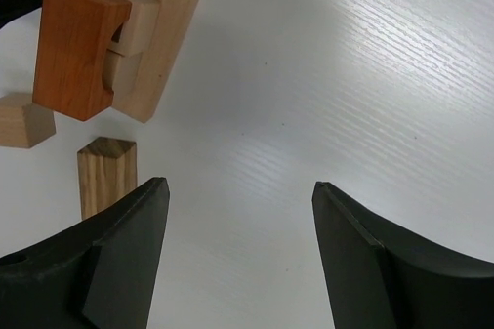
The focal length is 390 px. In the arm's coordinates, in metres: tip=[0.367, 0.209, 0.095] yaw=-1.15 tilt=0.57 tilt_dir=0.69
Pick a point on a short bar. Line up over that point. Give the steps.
Short bar: at (107, 173)
Spot straight below the gripper: (266, 115)
Error right in the picture ≈ -0.101 m
Error up in the picture ≈ -0.035 m
Picture right, in the arm's axes = (cos(yaw), sin(yaw)) = (cos(-1.15), sin(-1.15)) = (0.408, -0.913)
Picture up, in the arm's axes = (-sin(yaw), cos(yaw)) = (0.913, 0.408)
Move = error right · picture right + error up · picture up = -0.101 · (0.408, -0.913) + (-0.035) · (0.913, 0.408) = (-0.073, 0.078) m
Target = tip + move = (0.367, 0.209) + (-0.073, 0.078) = (0.294, 0.287) m
Distance to move = √((-0.073)² + 0.078²) = 0.107 m
Lined up before the move (within 0.02 m)? 0.107 ≥ 0.02, so no
